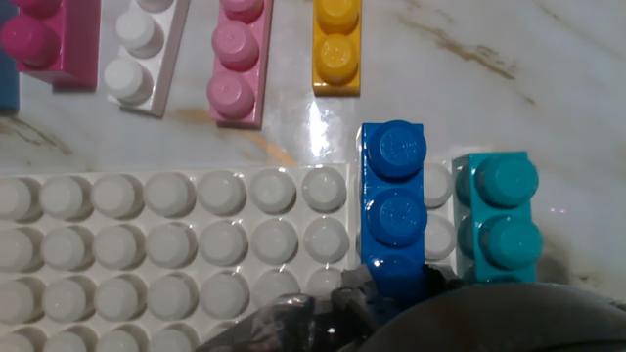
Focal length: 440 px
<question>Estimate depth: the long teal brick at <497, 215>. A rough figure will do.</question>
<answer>238 millimeters.</answer>
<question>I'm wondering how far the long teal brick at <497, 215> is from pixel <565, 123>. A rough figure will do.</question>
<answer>110 millimeters.</answer>
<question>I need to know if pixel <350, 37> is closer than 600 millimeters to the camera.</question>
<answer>Yes.</answer>
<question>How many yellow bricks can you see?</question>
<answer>Just one</answer>
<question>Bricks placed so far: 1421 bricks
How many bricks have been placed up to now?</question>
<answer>So far, 1421 bricks have been placed.</answer>
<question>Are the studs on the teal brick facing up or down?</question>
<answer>Facing up</answer>
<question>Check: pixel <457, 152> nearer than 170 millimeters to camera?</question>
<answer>No.</answer>
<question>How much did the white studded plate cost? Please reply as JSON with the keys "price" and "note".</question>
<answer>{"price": null, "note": "The photo doesn't show what the plate cost, so I can't tell."}</answer>
